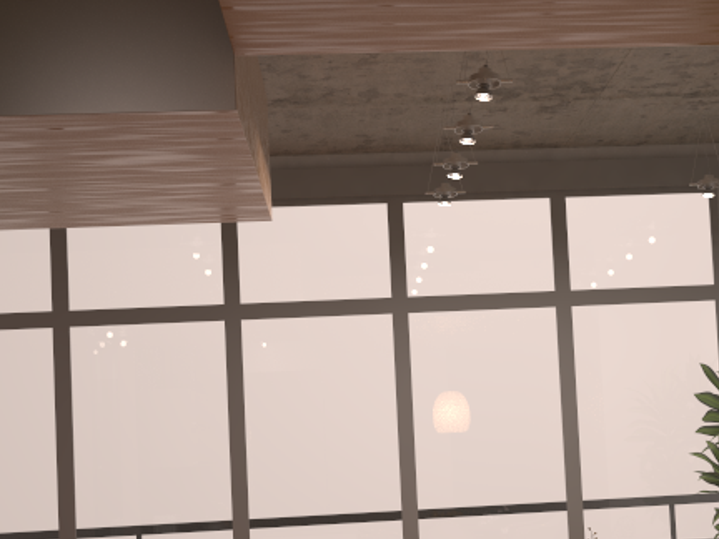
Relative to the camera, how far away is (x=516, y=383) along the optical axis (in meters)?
9.03

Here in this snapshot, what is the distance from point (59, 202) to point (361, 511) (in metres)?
3.46

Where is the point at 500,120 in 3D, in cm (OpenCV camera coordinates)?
(81, -85, 843)

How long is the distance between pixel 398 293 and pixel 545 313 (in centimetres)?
92

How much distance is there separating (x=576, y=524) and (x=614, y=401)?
801mm

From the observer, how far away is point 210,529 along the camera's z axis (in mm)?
8905

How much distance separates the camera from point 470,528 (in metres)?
8.91

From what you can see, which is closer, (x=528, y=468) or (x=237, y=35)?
(x=237, y=35)

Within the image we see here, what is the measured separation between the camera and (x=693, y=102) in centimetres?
813

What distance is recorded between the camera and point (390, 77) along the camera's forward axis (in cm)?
742

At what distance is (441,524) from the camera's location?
8920mm

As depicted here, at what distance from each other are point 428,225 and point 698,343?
185cm

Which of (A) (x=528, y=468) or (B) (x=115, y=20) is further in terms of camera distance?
(A) (x=528, y=468)

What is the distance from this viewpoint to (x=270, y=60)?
7061mm

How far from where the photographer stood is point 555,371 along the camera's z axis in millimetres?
9045

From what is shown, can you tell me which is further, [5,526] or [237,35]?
[5,526]

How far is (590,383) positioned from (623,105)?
1.84 m

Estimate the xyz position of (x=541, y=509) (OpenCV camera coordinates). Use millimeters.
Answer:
(1118, 1482, 8934)

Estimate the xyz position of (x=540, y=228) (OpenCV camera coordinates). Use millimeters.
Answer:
(1131, -256, 9161)

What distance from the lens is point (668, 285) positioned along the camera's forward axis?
912 centimetres

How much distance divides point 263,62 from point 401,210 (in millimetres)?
2276
